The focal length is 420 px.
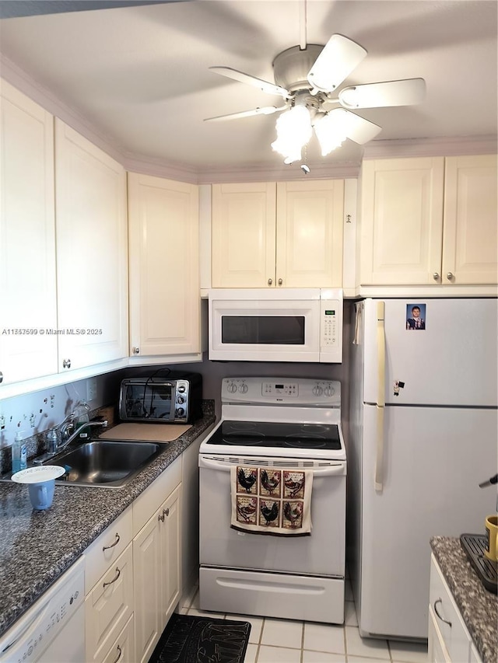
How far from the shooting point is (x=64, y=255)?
162 centimetres

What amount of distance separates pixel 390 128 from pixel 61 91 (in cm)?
142

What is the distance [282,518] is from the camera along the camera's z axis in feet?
6.79

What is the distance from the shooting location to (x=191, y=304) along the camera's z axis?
8.04 ft

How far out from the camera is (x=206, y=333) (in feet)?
8.53

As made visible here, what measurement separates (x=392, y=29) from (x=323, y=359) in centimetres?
151

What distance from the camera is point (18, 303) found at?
135cm

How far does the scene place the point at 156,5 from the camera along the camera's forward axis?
3.75 ft

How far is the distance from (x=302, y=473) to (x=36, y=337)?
1.36 m

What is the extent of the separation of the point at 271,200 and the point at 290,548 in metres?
1.89

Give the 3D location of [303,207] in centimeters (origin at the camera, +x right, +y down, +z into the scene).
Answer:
(31, -71, 237)

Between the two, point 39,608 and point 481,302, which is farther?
point 481,302

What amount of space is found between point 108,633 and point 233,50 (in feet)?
6.52

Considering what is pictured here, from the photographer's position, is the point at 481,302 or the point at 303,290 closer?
the point at 481,302

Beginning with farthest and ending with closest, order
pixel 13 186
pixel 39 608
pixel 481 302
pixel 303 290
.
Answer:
pixel 303 290 > pixel 481 302 > pixel 13 186 > pixel 39 608

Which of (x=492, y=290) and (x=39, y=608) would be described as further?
(x=492, y=290)

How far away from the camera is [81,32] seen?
4.14ft

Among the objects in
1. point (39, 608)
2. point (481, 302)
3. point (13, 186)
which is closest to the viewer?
point (39, 608)

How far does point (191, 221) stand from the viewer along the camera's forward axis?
7.98 ft

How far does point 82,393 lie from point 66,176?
122 cm

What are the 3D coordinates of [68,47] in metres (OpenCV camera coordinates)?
(-0.58, -0.91, 1.33)

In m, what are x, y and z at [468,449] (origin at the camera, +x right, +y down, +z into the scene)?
(1.03, 0.56, 1.96)

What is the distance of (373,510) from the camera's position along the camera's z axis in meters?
2.01
